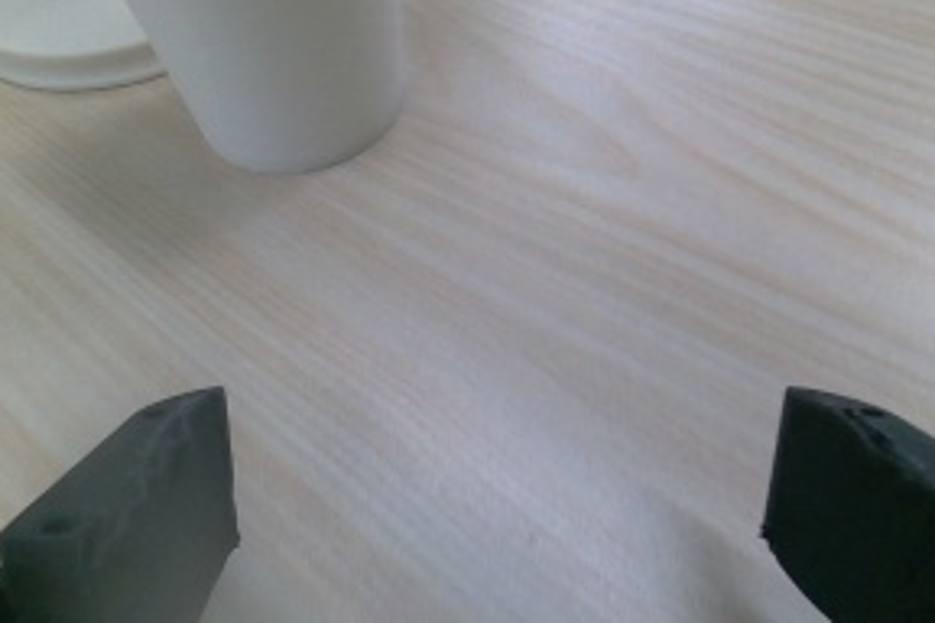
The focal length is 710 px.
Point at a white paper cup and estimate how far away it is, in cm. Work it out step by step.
Position in the image: (280, 63)
Edges: (173, 82), (400, 82)
Size in pixels = 400 - 173 = 227 px
Physical size ≈ 5.4 cm
Distance = focal length * physical size / size in pixels = 710 * 5.4 / 227 = 16.9 cm
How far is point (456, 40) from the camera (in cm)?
20.2
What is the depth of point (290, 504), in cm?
13.1
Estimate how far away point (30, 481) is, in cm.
13.8
